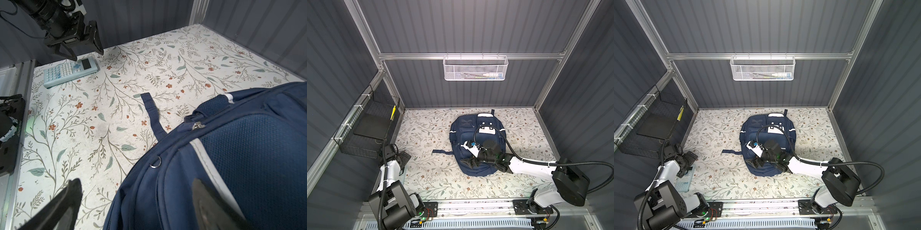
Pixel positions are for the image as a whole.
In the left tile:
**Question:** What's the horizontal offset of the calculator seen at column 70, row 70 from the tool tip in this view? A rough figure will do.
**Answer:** left: 20 cm

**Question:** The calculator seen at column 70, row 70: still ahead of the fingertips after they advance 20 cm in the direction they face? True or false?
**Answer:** true

